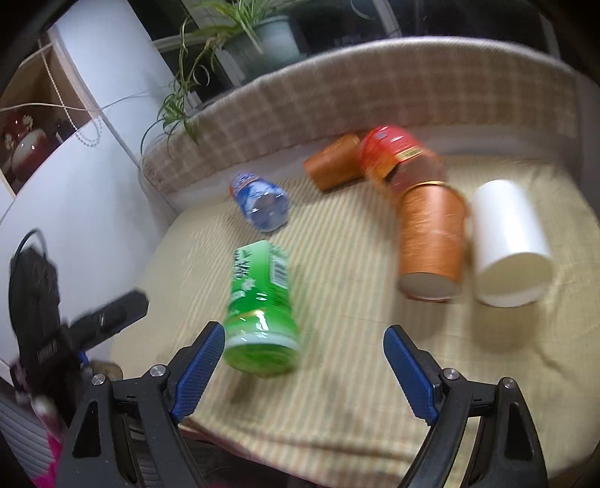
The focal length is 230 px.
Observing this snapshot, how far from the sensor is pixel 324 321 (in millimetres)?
215

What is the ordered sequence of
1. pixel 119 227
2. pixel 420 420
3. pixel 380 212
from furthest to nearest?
pixel 119 227 > pixel 380 212 > pixel 420 420

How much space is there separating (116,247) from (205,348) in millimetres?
548

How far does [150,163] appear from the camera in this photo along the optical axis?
454 millimetres

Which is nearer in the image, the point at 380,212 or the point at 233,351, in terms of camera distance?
the point at 233,351

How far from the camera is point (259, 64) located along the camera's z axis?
1.036 feet

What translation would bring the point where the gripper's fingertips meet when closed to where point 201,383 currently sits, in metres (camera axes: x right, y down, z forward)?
(-0.043, 0.014, -0.050)

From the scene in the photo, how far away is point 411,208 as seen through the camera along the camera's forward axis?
18.0 centimetres

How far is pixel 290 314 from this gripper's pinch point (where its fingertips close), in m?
0.063

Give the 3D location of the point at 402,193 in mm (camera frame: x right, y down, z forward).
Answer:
(96, -64, 201)

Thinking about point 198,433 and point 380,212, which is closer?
point 198,433

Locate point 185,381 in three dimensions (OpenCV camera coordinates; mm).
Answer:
(-41, 43, 66)

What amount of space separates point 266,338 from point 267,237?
0.644ft

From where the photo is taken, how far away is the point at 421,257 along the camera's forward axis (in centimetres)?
15.3

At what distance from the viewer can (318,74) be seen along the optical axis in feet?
0.804

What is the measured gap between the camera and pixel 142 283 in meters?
0.420

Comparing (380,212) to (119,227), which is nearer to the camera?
(380,212)

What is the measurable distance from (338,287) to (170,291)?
0.292m

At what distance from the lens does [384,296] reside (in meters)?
0.206

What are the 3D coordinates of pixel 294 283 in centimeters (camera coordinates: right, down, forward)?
(-0.9, 2.6, 25.9)

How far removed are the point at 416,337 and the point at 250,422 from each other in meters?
0.167

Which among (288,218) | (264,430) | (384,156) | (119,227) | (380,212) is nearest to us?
(264,430)

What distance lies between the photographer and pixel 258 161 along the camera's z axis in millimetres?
404

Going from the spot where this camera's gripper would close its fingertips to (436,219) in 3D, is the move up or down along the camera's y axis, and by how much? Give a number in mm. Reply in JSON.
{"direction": "up", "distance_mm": 69}

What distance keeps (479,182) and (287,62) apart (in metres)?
0.385

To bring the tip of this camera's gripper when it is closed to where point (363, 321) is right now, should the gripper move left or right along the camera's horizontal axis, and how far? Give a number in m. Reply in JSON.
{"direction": "right", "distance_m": 0.055}

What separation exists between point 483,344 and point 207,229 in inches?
18.13
